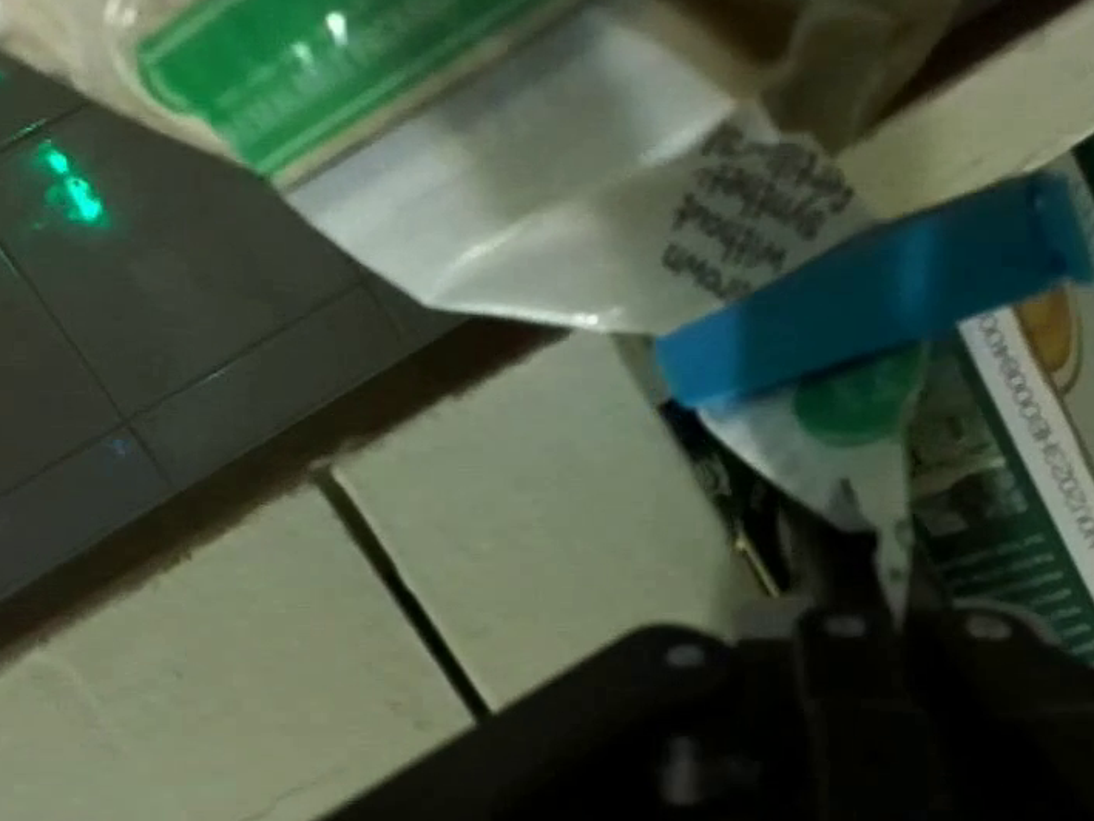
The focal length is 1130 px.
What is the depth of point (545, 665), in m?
0.174
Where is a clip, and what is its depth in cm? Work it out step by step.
Pixel: (871, 300)
Edges: (852, 235), (891, 350)
Size in the image = √((891 − 852)² + (350 − 235)²) = 121 px
Physical size ≈ 1.4 cm
Distance = focal length × physical size / size in the image = 1130 × 1.4 / 121 = 13.1 cm
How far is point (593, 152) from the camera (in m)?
0.128
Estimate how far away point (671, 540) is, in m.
0.176
